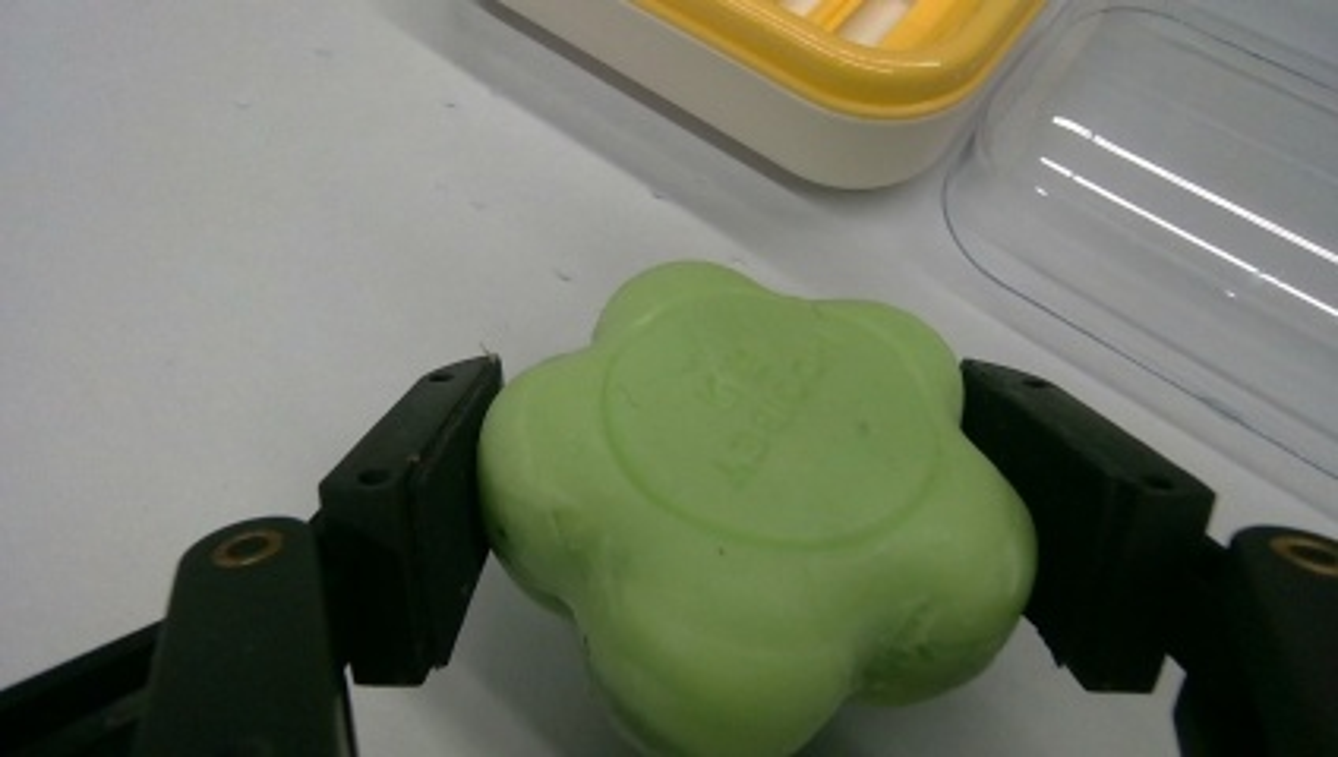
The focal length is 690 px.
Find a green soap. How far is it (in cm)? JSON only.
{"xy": [749, 506], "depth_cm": 6.6}
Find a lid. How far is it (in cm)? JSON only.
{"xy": [1140, 197], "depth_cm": 14.4}
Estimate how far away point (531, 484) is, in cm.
7.1
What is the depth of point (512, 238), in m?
0.141
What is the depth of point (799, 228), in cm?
14.2
